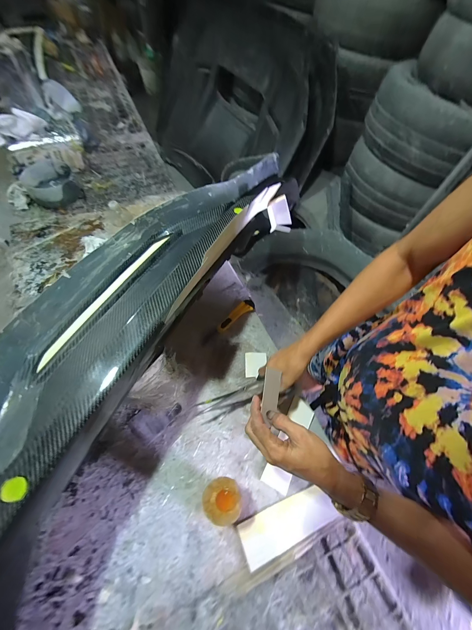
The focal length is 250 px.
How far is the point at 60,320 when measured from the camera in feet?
1.347

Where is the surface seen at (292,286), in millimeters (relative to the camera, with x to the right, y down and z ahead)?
(361, -184, 1594)

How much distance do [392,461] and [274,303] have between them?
1.305 metres

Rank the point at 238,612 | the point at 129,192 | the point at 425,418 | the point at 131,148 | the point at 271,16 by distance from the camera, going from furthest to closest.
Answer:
the point at 271,16
the point at 131,148
the point at 129,192
the point at 238,612
the point at 425,418

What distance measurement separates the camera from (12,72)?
1096mm

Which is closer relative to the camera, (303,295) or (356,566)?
(356,566)

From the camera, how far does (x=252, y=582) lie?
43.5cm

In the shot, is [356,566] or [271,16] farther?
[271,16]

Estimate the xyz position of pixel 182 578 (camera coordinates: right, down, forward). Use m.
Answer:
(-0.094, 0.462, 0.435)

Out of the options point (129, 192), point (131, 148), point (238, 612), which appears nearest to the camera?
point (238, 612)

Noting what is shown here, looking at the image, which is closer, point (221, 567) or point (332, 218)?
point (221, 567)

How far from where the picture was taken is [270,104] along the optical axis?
1.327 m

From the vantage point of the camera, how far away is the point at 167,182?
1.082m

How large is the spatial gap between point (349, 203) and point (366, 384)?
124.0cm

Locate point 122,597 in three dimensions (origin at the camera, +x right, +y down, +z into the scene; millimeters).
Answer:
(-194, 482, 424)

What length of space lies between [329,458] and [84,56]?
2195 mm

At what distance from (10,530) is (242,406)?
427 mm

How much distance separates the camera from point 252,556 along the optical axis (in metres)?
0.451

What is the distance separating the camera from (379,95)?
1.069 meters

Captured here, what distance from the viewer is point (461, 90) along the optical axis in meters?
0.860

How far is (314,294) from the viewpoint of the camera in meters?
1.406

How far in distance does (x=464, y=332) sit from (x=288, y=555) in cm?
49.1

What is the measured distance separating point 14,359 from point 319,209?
4.584ft
